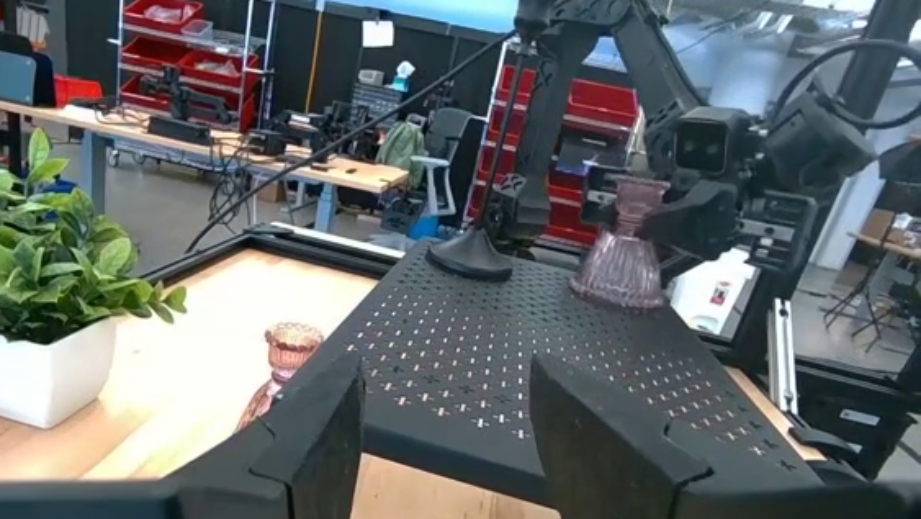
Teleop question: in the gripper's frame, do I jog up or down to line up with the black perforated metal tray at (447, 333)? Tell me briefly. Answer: Move the gripper down.
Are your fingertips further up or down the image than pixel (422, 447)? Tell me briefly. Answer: In the image, the fingertips appear further up.
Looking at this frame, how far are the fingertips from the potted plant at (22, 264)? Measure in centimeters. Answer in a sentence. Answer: The straight-line distance between the gripper tips and the potted plant at (22, 264) is 29 centimeters.
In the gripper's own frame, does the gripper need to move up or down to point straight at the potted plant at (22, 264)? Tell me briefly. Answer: Move the gripper down.
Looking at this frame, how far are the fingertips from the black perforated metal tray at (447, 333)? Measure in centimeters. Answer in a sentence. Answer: The straight-line distance between the gripper tips and the black perforated metal tray at (447, 333) is 18 centimeters.
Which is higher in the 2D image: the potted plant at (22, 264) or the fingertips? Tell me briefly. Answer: The potted plant at (22, 264) is higher in the 2D image.
